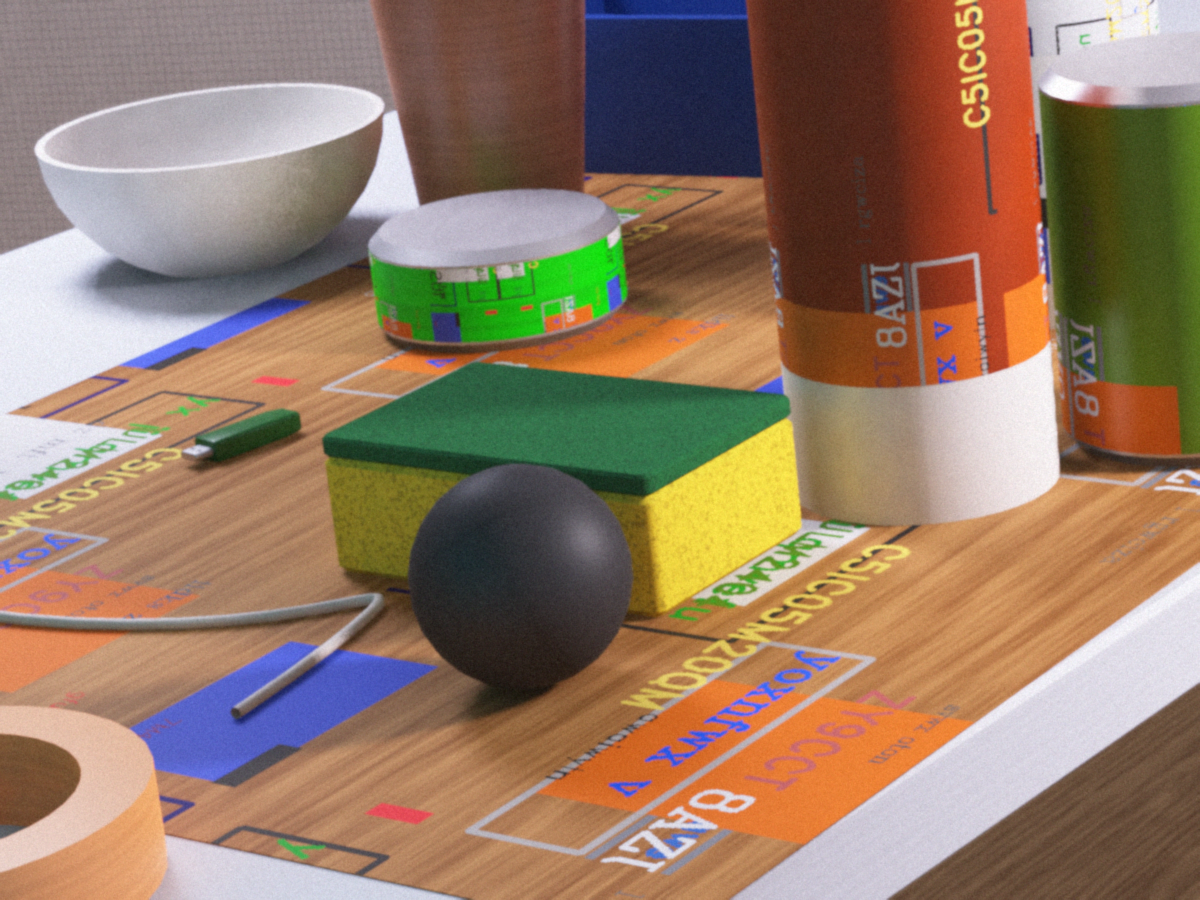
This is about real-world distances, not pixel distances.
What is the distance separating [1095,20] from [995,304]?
0.179m

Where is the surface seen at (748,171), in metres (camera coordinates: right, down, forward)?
(0.056, -0.105, 1.442)

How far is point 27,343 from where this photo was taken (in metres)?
1.329

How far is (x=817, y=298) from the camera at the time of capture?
1.043 metres

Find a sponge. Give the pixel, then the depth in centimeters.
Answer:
(610,435), 102.6 centimeters

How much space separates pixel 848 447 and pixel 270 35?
323.4cm

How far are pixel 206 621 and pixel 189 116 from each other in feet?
1.518

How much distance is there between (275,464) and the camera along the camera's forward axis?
3.825ft

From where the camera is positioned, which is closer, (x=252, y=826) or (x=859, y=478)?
(x=252, y=826)

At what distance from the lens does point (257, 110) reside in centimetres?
145.8

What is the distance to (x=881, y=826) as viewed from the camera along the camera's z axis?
0.886 metres

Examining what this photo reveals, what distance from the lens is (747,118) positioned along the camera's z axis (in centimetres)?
143.4

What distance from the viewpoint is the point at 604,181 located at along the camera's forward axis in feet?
4.793

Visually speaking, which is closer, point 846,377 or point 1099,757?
point 846,377

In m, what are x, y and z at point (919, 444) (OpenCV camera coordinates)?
(0.088, -0.002, 1.044)

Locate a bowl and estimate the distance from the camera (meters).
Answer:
(222, 197), 1.344 meters

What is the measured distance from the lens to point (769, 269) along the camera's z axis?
1.317m

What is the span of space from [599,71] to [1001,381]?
0.446 metres

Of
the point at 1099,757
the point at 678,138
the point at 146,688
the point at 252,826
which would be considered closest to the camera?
the point at 252,826
